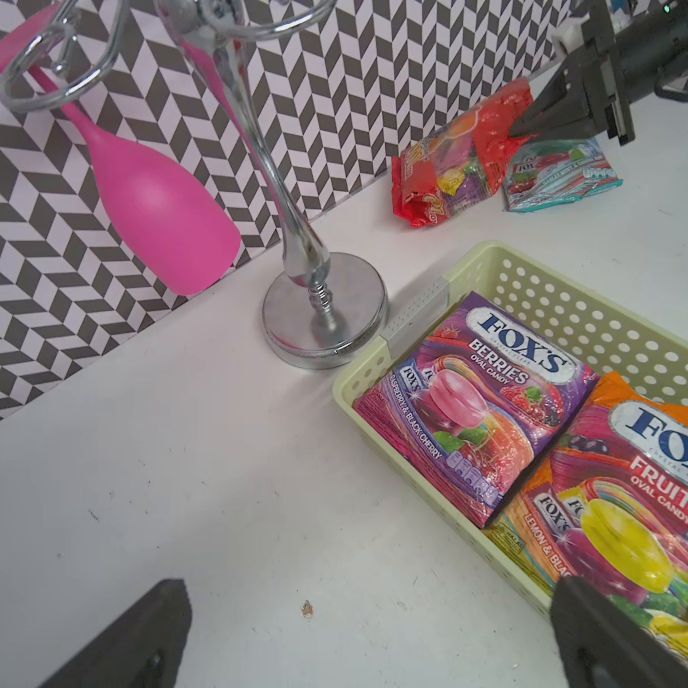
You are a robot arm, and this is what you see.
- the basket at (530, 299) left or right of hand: Right.
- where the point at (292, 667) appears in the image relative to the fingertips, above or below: Below.
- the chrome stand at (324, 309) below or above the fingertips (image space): Above.
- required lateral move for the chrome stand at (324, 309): Left.
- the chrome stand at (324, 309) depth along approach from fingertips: 13.6 in.
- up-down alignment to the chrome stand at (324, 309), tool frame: Down 2.0 in.
